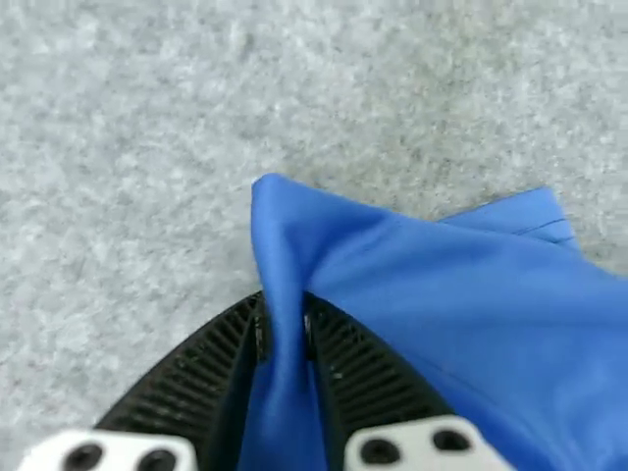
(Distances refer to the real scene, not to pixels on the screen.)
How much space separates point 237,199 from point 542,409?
114 millimetres

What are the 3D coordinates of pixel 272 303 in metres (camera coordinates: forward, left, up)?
(0.126, 0.008, -0.021)

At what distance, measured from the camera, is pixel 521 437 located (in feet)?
0.448

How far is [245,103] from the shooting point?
134 mm

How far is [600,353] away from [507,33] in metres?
0.105

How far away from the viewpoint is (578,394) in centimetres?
14.0

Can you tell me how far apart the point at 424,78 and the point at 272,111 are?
49mm

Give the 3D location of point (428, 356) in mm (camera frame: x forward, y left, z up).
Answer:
(138, -39, -39)

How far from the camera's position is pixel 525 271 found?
0.138 meters

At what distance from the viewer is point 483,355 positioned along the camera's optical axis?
139mm

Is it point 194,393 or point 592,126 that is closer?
point 194,393

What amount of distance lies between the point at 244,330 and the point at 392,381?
39 millimetres

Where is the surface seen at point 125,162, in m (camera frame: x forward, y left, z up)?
(0.130, 0.051, 0.020)

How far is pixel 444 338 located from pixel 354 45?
94 mm

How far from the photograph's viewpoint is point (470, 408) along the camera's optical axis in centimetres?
13.6

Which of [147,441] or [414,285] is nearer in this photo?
[147,441]

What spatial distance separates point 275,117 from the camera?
136 millimetres

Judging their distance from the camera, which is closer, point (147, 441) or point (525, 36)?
point (147, 441)

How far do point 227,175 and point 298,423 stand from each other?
75mm

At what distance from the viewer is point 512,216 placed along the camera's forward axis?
140mm

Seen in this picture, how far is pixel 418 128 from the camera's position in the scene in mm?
141
